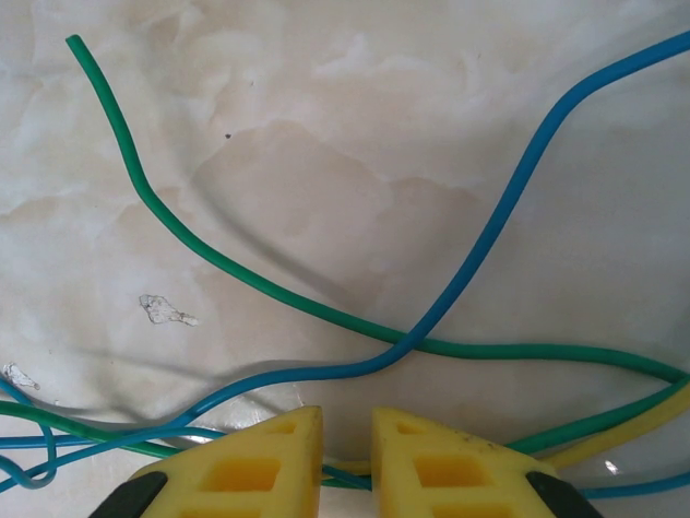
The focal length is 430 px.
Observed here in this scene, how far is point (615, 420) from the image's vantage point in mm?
84

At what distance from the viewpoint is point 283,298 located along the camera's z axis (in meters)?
0.098

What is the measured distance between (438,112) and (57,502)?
0.144m

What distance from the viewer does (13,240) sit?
0.385 feet

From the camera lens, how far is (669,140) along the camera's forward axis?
0.079 m

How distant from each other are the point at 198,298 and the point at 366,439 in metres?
0.052

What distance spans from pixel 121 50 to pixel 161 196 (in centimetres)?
3.7

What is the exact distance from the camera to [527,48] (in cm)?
8.4

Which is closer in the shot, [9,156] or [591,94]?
[591,94]

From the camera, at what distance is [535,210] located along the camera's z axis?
3.37 inches

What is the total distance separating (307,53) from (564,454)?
10.1 centimetres

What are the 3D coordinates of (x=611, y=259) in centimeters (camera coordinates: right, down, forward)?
(5.2, 0.0, 8.3)

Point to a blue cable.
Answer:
(509,195)

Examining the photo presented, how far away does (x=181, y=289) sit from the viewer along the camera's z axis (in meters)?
0.106

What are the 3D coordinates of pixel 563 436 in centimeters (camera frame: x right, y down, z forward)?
(4.4, 3.6, 8.6)

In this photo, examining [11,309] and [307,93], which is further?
[11,309]

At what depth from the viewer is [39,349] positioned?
118 mm

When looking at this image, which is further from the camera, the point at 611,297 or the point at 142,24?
the point at 142,24

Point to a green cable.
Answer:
(214, 260)
